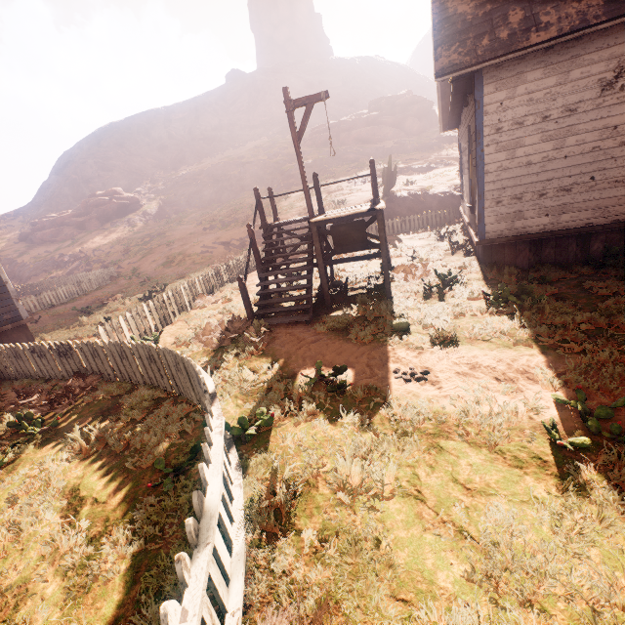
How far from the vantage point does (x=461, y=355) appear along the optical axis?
5.21 m

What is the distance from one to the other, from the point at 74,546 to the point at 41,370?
6562mm

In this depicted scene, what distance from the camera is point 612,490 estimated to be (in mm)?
2633

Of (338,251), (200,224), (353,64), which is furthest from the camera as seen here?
(353,64)

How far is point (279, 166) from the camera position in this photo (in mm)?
43031

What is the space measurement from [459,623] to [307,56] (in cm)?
8991

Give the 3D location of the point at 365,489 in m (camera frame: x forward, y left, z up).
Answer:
(3.05, -0.52, -1.73)

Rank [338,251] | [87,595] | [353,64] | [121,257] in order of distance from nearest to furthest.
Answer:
1. [87,595]
2. [338,251]
3. [121,257]
4. [353,64]

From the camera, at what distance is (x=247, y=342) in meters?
7.11

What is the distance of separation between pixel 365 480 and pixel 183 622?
6.77ft

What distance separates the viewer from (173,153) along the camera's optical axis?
5875 centimetres

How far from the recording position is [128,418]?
5367mm

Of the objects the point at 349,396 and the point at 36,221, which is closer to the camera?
the point at 349,396

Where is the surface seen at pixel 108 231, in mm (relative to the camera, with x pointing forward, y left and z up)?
(40094, 26124, 10337)

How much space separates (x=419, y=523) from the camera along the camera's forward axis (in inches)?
110

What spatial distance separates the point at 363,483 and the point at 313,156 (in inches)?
1726

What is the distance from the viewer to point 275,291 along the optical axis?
8.45 metres

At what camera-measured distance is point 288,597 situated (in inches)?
98.0

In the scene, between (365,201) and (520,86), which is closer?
(520,86)

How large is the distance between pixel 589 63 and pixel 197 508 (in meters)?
10.4

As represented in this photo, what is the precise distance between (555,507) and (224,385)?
4.95 metres

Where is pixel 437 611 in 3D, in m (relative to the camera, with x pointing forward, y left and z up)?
(2.22, -0.88, -2.13)
